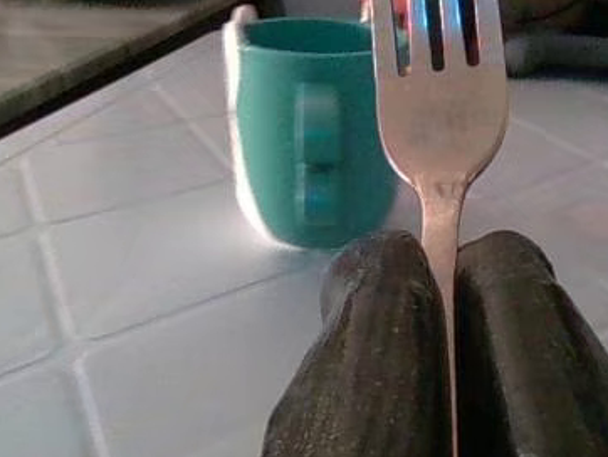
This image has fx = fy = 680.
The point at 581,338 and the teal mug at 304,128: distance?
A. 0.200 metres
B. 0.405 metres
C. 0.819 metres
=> A
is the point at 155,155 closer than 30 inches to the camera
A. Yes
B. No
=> A
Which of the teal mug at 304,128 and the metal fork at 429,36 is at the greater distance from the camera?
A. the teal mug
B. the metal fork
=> A
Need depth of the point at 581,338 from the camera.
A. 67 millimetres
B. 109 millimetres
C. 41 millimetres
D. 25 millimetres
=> A
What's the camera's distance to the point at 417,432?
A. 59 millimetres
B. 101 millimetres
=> A
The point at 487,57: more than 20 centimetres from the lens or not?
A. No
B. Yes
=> A
